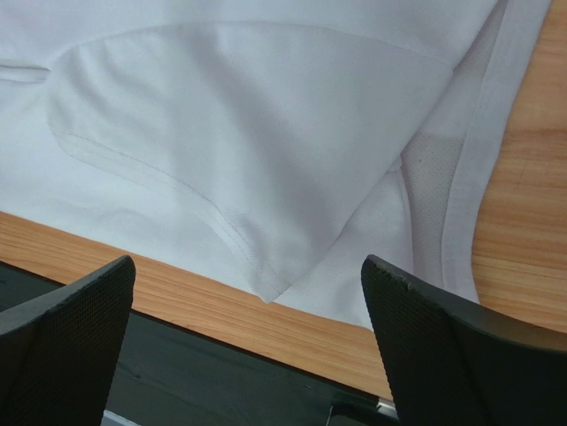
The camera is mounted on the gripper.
Let me know the depth of point x=409, y=360. [m]
0.107

Let me know the depth of the sleeve located at x=234, y=133. [m]
0.197

Let me know the depth of point x=111, y=229. [m]
0.249

Let me know the depth of point x=565, y=283. [m]
0.178

Let me know the depth of point x=521, y=253. [m]
0.178

Let me know the depth of point x=2, y=143. [m]
0.251

